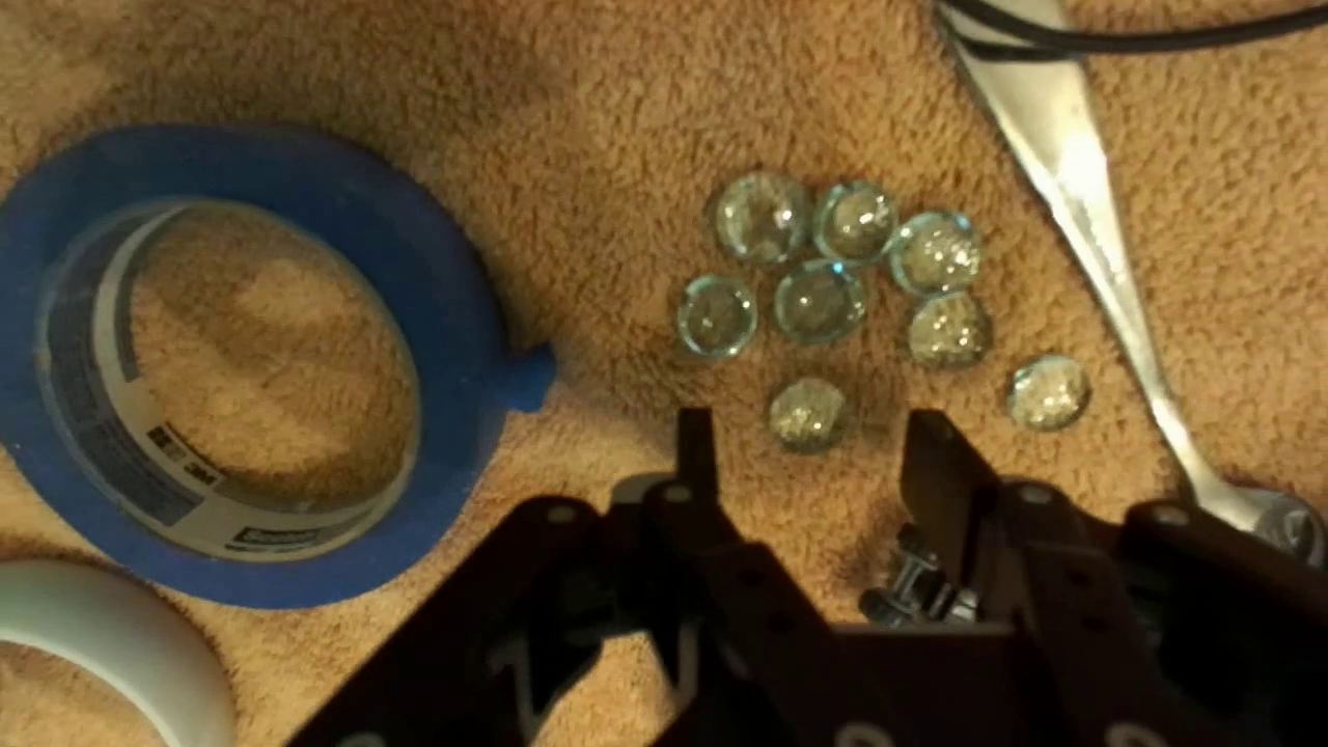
Relative to the camera, the lone bead sits at a depth of 17.7 cm.
From the image, the width of the lone bead is estimated at 1.8 cm.
The camera sees the spoon at a depth of 15.9 cm.
